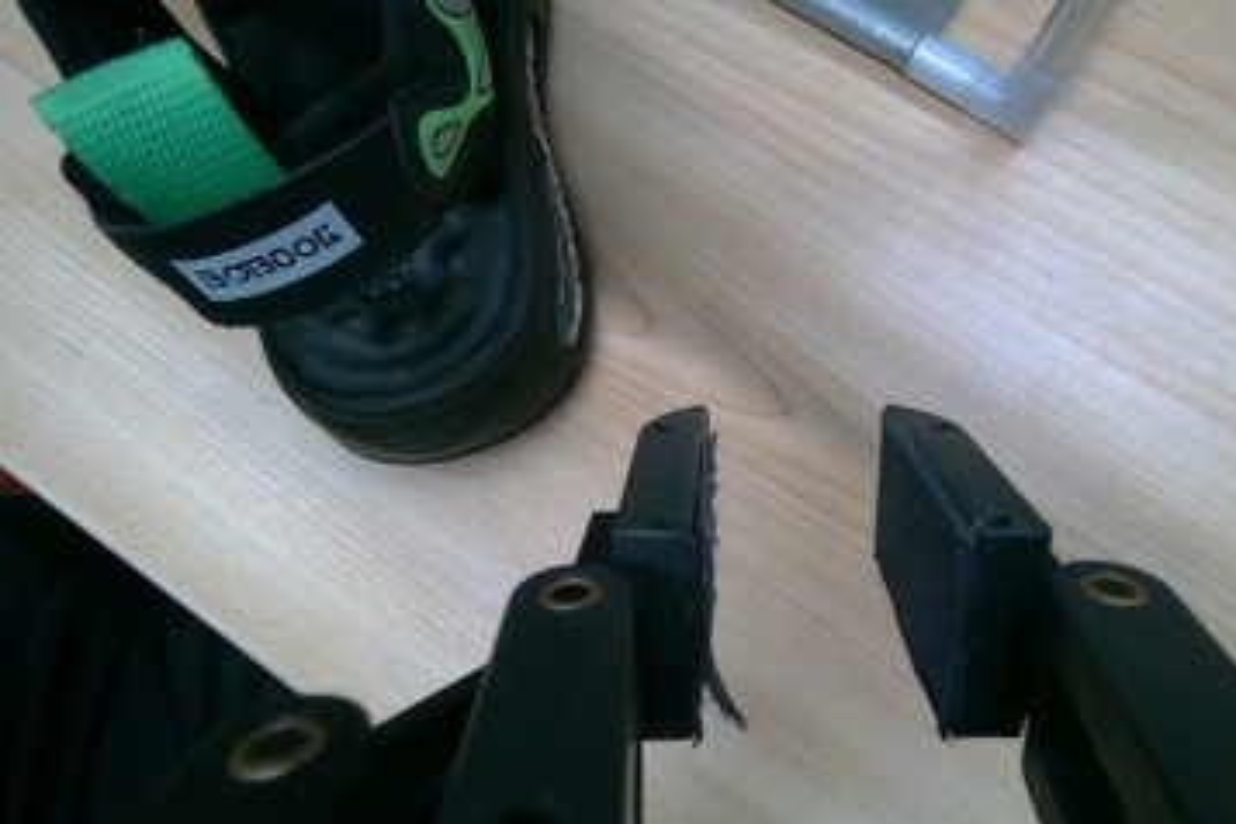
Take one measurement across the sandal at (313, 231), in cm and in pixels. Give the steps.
Actual size: about 8.6 cm
Edge pixels: (102, 231), (572, 231)
Size in pixels = 572 - 102 = 470 px
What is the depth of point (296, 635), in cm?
17.8
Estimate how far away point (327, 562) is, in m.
0.180
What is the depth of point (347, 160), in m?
0.112
